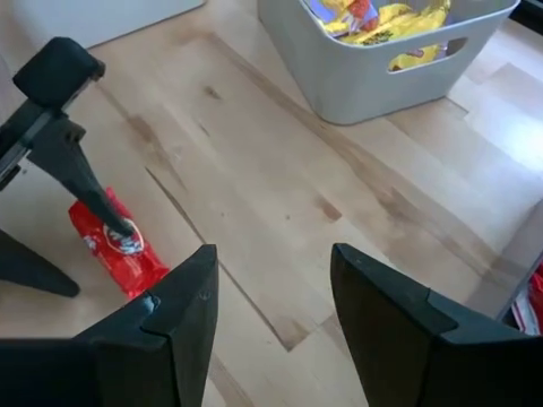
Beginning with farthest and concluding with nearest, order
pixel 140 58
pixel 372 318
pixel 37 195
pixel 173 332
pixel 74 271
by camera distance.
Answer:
pixel 140 58
pixel 37 195
pixel 74 271
pixel 372 318
pixel 173 332

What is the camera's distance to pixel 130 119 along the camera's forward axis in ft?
0.98

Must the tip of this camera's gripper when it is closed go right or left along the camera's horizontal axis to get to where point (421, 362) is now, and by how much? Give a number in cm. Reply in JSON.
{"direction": "right", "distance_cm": 2.4}

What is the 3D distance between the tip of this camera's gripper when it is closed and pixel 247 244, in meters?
0.14

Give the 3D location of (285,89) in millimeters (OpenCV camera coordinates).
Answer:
(12, -97, 315)

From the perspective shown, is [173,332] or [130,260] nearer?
[173,332]

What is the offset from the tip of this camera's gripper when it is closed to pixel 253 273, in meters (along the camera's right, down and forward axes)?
(-0.015, 0.027, 0.128)

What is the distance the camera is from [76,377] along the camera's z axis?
0.114 ft

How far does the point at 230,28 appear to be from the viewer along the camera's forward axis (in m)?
0.35

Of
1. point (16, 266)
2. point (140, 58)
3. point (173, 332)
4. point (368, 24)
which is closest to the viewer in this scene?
point (173, 332)

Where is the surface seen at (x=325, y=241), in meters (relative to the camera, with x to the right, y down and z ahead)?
(0.035, 0.025, 0.249)

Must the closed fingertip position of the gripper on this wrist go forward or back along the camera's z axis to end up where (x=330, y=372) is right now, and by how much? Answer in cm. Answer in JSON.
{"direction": "forward", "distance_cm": 10.1}

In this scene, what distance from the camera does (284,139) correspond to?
28.9 cm

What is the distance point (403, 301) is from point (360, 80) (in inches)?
7.99

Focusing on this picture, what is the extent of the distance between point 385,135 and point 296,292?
144mm

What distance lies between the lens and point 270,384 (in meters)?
0.21

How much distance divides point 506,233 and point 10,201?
34.9 cm

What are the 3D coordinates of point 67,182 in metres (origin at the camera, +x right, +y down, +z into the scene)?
(-0.119, -0.012, 0.207)

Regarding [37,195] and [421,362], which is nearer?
[421,362]

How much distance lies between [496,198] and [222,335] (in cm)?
20.9

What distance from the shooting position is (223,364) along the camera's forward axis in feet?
0.69

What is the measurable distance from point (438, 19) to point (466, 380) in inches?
11.48

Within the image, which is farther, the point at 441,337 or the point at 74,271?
the point at 74,271

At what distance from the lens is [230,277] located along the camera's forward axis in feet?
0.77

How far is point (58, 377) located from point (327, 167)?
0.25 m

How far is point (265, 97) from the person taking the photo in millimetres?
310

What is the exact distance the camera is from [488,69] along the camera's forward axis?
328 millimetres
